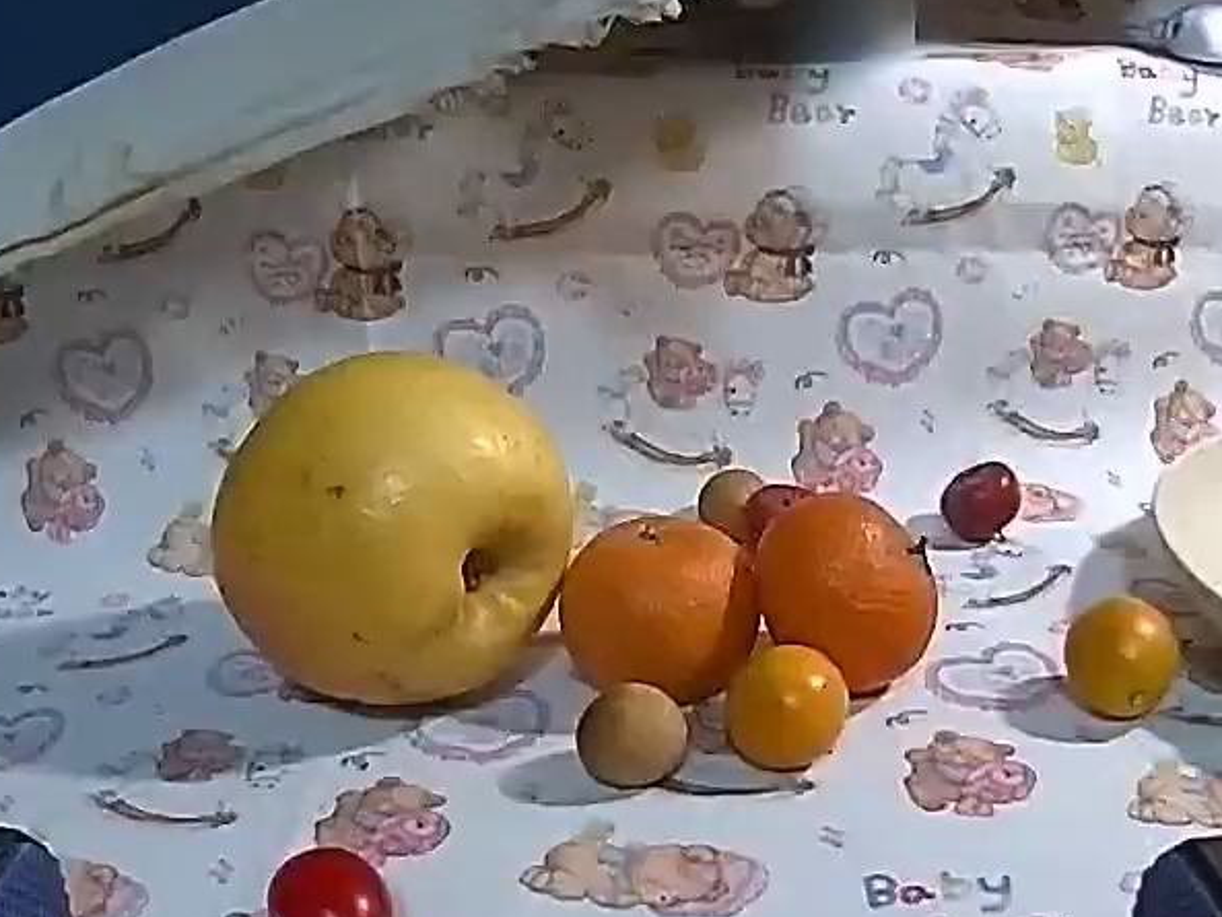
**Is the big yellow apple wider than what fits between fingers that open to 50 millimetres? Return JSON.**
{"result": true}

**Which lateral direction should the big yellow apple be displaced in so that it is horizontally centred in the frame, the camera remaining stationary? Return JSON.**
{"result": "right"}

